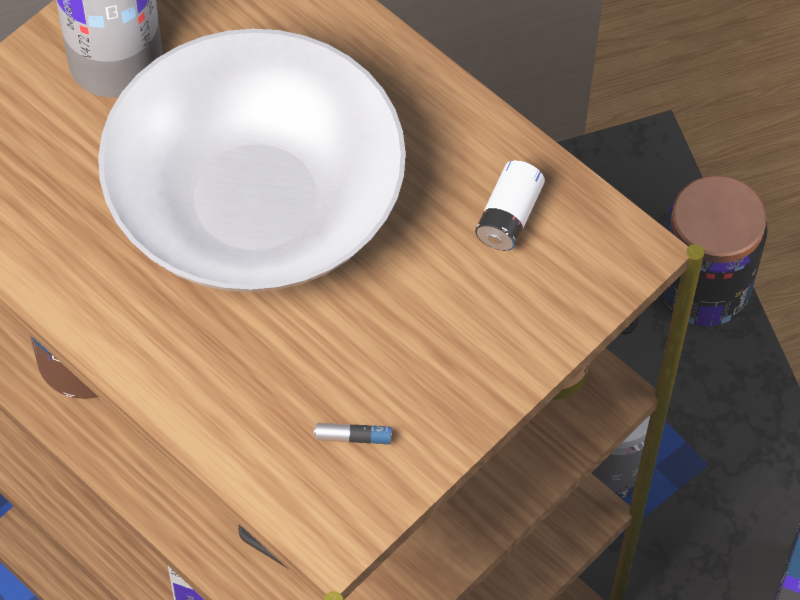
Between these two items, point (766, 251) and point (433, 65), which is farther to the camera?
point (766, 251)

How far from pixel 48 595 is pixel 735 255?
0.63 m

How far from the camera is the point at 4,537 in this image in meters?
2.06

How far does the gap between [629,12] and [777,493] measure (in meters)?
1.50

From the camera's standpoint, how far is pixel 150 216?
1.52m

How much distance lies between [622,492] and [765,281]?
1.26 metres

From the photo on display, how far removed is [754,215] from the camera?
209.3cm

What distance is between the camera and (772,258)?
3.31 metres

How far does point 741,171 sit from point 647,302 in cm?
188.6

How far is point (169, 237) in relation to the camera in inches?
59.66

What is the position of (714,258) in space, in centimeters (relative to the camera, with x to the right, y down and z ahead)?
(26.0, -3.4, 208.0)

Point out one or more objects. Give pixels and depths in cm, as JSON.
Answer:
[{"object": "battery", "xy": [509, 205], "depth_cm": 151.4}, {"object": "jar", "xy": [725, 244], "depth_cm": 207.9}]

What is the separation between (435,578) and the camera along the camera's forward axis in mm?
1633

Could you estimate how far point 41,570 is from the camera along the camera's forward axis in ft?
6.72

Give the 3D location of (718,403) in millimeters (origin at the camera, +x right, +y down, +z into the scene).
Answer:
(272, 88, 2146)

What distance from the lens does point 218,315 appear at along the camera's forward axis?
150.5 cm

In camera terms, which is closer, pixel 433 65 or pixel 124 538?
pixel 433 65
